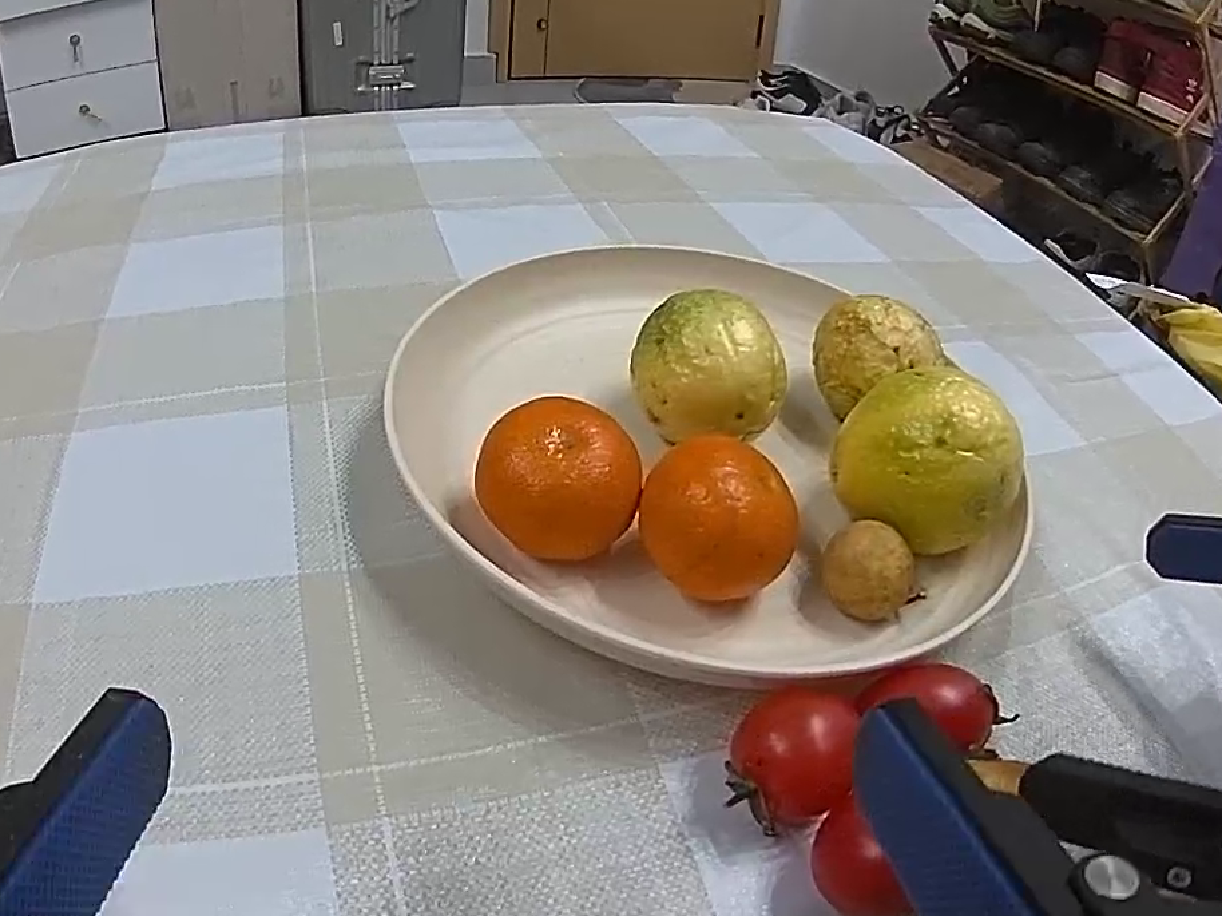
**Question:** need width of the orange @ <556, 480>
Tell me briefly.
**Answer:** Best guess: 4.8 cm.

